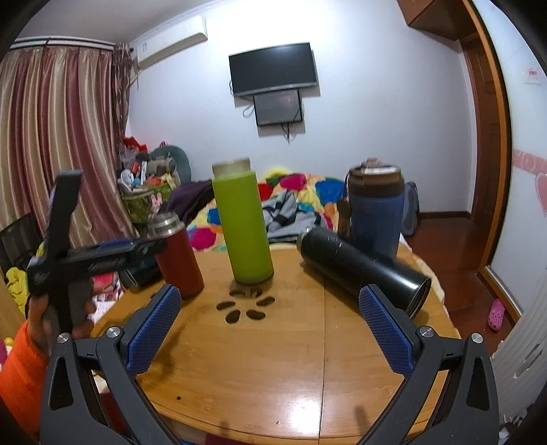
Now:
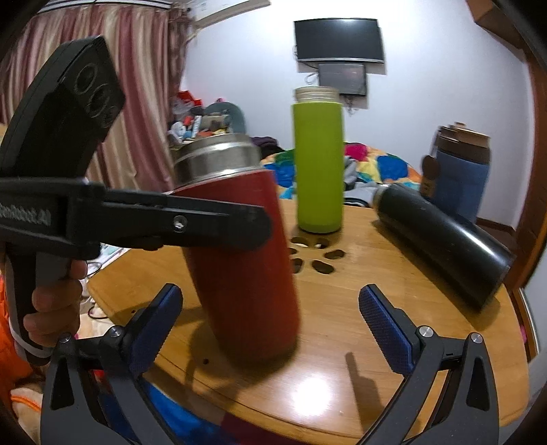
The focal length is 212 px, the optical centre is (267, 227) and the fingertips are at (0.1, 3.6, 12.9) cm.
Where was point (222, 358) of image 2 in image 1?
[192, 394]
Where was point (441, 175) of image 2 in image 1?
[354, 216]
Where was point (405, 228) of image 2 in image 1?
[326, 268]
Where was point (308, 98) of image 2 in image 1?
[224, 172]
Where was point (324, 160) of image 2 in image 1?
[244, 226]
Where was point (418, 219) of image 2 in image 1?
[334, 262]
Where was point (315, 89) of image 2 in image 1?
[230, 163]
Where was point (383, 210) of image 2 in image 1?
[305, 254]
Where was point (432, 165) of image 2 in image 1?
[345, 208]
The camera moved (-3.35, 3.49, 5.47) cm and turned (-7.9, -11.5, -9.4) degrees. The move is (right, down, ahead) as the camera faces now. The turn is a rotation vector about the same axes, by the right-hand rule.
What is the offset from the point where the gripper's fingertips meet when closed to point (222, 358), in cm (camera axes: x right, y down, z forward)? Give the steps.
In image 1: (192, 394)
Lens distortion: too large to triangulate
Estimated depth: about 12.9 cm
Right of the camera: about -3.2 cm
Down from the camera: about 9.4 cm
Offset = (right, down, depth) - fingertips = (-3.2, 9.4, 12.9) - (0.1, 3.6, 12.9) = (-3.3, 5.8, 0.0) cm
Would closing now pinch that exact spot? no
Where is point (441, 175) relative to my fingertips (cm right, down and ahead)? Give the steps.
In image 1: (354, 216)
Lens distortion: too large to triangulate
Estimated depth: about 18.8 cm
Right of the camera: about 21.2 cm
Down from the camera: about -6.5 cm
Offset = (right, down, depth) - fingertips = (21.2, -6.5, 18.8) - (0.1, 3.6, 12.9) = (21.1, -10.1, 5.9) cm
Would closing now pinch that exact spot? no
